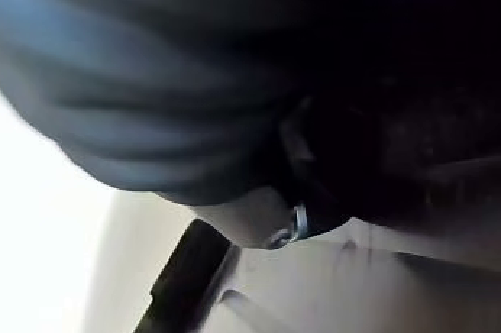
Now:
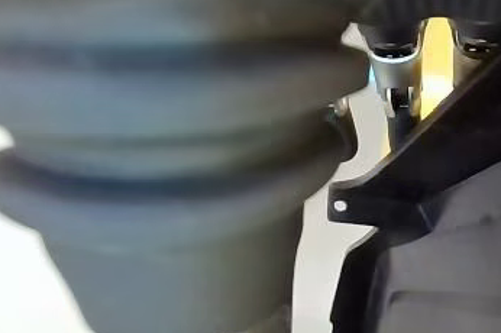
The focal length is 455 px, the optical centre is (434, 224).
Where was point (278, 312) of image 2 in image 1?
on the gripper
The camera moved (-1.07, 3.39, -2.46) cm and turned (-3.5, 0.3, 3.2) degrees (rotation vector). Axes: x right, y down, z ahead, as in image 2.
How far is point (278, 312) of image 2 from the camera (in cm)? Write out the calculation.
Match in image 1: it moves with the camera, so can't triangulate
Estimated depth ≈ 7.5 cm
